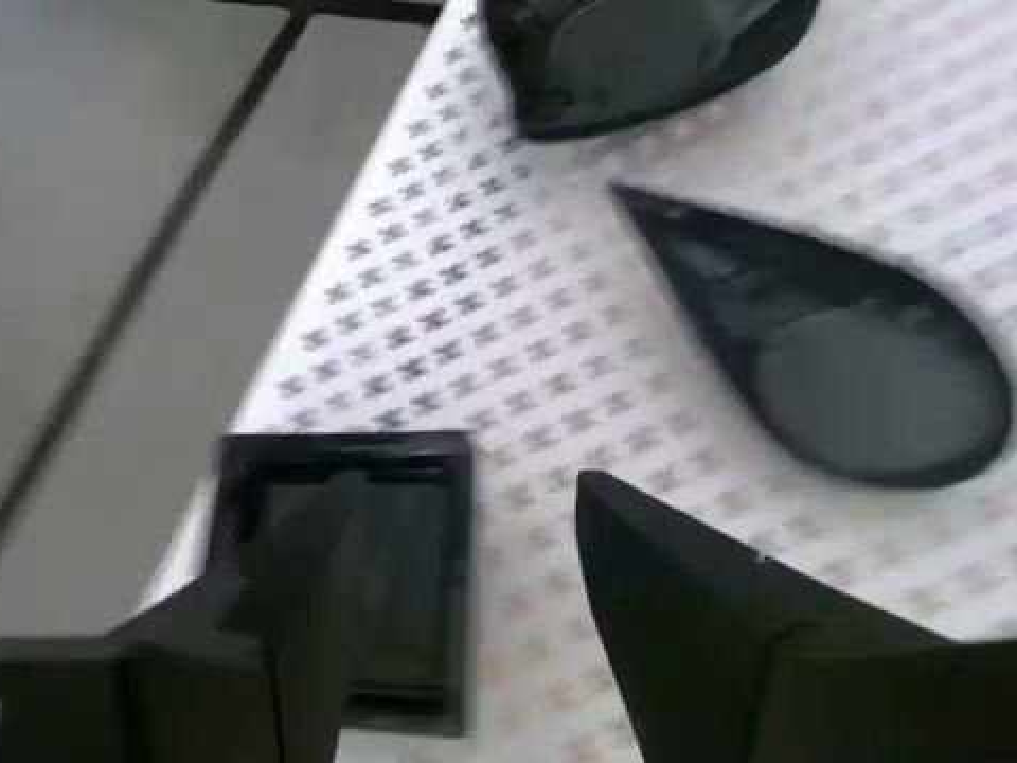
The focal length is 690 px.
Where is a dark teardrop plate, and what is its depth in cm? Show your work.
Position in the image: (863, 369)
Edges: (767, 428), (837, 244)
Apparent span = sqrt((837 - 767)**2 + (428 - 244)**2) = 197 px
Real span ~ 4.6 cm
Distance from the camera = focal length * real span / apparent span = 690 * 4.6 / 197 = 16.1 cm
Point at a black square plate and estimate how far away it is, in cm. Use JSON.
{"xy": [405, 700], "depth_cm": 14.5}
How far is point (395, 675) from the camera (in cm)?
14.6
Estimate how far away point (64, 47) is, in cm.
191.9
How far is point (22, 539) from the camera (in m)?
1.358
